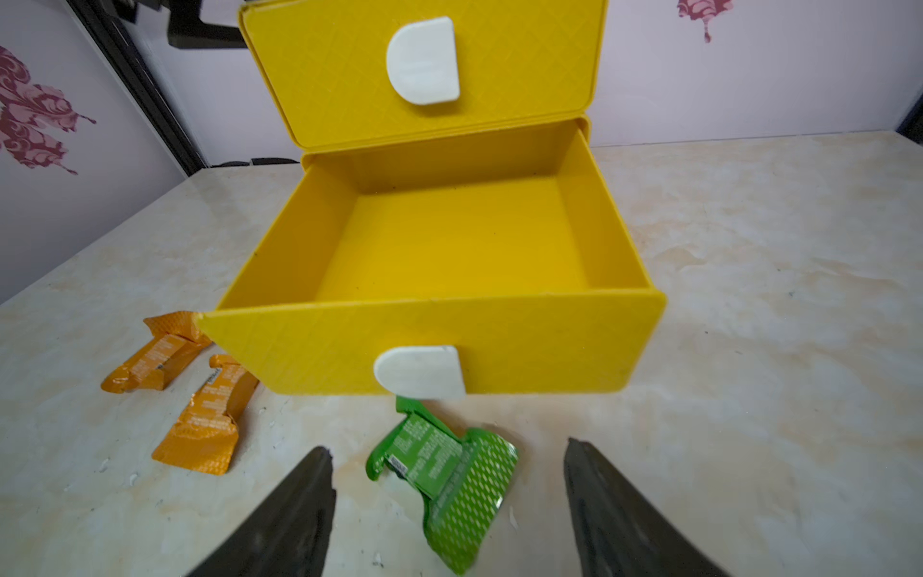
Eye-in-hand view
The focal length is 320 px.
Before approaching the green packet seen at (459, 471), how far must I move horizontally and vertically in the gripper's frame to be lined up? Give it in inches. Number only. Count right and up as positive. [0.2, -3.8]
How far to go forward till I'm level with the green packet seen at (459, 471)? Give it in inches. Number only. 2.5
